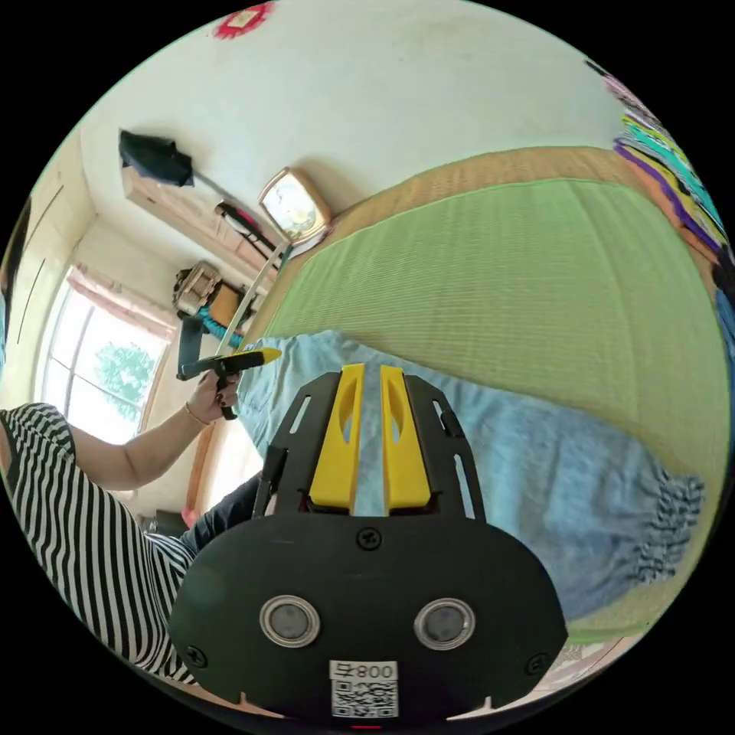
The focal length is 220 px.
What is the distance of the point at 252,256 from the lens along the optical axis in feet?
4.185

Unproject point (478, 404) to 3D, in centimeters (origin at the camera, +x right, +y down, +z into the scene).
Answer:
(10.1, 3.1, 19.3)

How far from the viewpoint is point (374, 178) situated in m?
0.524

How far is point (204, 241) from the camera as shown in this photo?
1140 mm

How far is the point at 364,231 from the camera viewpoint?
502 millimetres

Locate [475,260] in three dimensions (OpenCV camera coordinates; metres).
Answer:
(0.147, -0.160, 0.266)

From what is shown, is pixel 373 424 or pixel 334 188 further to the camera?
pixel 334 188

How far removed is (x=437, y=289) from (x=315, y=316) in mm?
287

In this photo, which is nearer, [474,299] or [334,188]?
[474,299]

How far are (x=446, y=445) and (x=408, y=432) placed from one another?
0.050 feet

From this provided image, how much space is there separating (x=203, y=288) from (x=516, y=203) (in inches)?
79.03

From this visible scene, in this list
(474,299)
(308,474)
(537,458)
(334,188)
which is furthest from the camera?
(334,188)

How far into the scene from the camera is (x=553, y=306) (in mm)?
181

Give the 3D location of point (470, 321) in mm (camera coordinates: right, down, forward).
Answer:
(116, -61, 239)

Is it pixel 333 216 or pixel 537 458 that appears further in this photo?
pixel 333 216

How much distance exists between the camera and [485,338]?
0.719 ft

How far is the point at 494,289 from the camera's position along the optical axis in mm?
233

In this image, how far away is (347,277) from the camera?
1.491 feet

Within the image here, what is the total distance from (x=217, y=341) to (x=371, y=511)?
8.248 feet

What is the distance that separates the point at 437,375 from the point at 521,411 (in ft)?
0.315

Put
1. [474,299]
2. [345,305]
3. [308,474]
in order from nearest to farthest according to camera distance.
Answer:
[308,474]
[474,299]
[345,305]

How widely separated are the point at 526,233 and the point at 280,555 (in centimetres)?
39.4

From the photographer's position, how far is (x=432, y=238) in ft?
1.105
